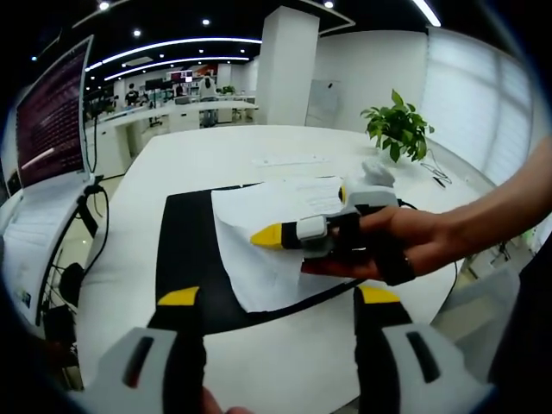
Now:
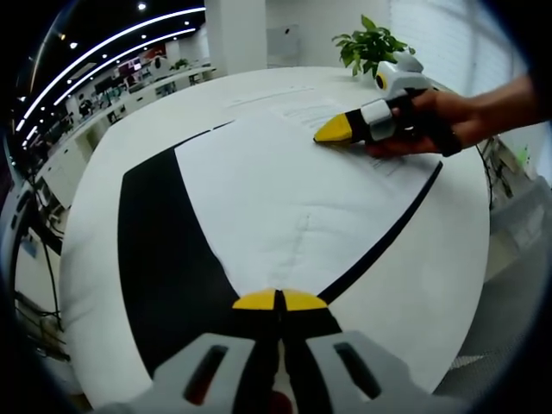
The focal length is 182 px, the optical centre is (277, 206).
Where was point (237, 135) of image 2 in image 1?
[258, 199]
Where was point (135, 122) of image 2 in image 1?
[179, 146]
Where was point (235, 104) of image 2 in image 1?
[264, 166]
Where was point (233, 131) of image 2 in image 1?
[256, 194]
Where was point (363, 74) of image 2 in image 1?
[382, 150]
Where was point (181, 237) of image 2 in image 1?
[207, 259]
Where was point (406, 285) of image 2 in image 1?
[334, 324]
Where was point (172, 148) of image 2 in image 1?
[209, 191]
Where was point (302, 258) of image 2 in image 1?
[273, 289]
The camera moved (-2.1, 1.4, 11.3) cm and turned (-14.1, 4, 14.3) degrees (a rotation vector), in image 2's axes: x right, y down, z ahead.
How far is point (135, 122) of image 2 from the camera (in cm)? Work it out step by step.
Same point in image 1: (179, 146)
Lens distortion: too large to triangulate
Estimated depth ≈ 45.4 cm
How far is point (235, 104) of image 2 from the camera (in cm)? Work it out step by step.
Same point in image 1: (264, 166)
Lens distortion: too large to triangulate
Estimated depth ≈ 38.8 cm
